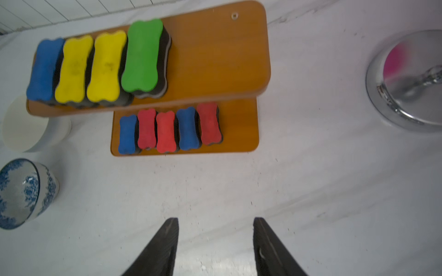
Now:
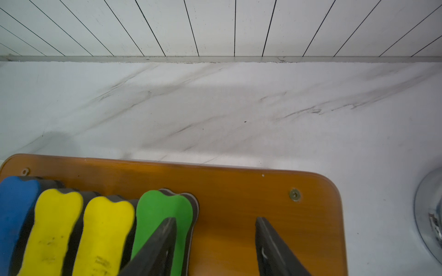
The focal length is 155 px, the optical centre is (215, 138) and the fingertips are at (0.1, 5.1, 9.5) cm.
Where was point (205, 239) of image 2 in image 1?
[177, 57]
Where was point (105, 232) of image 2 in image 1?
[109, 49]
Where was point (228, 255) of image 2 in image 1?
[192, 62]
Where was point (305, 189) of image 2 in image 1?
[241, 10]
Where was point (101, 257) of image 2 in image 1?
[107, 62]
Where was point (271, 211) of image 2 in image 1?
[219, 30]
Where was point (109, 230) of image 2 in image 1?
[111, 47]
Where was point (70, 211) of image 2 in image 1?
[85, 46]
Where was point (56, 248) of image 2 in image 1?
[80, 66]
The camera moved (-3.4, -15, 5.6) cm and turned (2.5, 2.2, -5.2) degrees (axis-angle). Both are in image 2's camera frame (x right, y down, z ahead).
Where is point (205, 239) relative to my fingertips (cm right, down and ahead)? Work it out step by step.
Same point in image 1: (177, 57)
Lens distortion: small, but non-square pixels can throw off triangulation
Depth ≈ 11.4 cm
Right of the camera ≈ -0.7 cm
Down from the camera ≈ 7.0 cm
From the fingertips = (right, down, depth) − fingertips = (-0.7, 7.0, 11.4) − (0.1, 5.1, 9.5) = (-0.8, 1.9, 1.9) cm
Is that point where the fingertips would close? no
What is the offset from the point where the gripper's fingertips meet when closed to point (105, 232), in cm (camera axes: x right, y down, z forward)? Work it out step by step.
Same point in image 1: (109, 49)
Lens distortion: small, but non-square pixels can throw off triangulation
Depth ≈ 10.6 cm
Right of the camera ≈ -7.5 cm
Down from the camera ≈ 6.0 cm
From the fingertips = (right, down, depth) − fingertips = (-7.5, 6.0, 10.6) − (0.1, 5.1, 9.5) = (-7.6, 0.9, 1.1) cm
Is that point where the fingertips would close? no
